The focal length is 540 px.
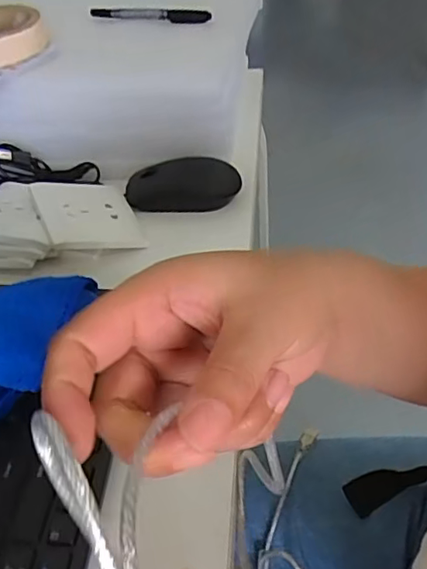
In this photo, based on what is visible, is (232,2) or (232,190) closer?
(232,190)

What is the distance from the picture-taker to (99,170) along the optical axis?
569 millimetres

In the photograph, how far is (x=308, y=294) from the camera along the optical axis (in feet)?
0.728

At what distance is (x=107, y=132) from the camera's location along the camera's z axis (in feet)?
1.788

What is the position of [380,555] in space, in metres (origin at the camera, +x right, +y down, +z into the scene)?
(0.149, 0.242, 0.459)

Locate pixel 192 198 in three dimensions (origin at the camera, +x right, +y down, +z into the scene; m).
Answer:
(-0.019, -0.079, 0.523)

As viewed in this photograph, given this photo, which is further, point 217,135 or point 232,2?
point 232,2

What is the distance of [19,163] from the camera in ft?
1.810

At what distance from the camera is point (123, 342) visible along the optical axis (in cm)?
19.6

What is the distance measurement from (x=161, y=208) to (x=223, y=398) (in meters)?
0.375

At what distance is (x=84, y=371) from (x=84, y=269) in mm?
311

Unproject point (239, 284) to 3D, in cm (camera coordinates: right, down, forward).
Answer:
(1.0, 0.0, 20.5)

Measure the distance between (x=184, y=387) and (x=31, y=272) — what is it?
30.2cm

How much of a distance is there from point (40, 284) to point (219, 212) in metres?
0.209

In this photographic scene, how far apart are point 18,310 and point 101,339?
0.173 meters

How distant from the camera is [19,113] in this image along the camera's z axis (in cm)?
53.9

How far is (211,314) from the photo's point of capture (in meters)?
0.201

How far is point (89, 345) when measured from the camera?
0.190 meters

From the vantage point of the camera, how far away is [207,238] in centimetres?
51.6

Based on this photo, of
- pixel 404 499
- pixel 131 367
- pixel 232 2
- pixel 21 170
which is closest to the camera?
pixel 131 367

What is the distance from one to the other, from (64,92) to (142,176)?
102 millimetres

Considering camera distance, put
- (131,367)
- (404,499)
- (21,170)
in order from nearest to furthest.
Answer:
1. (131,367)
2. (404,499)
3. (21,170)

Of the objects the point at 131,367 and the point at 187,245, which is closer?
the point at 131,367
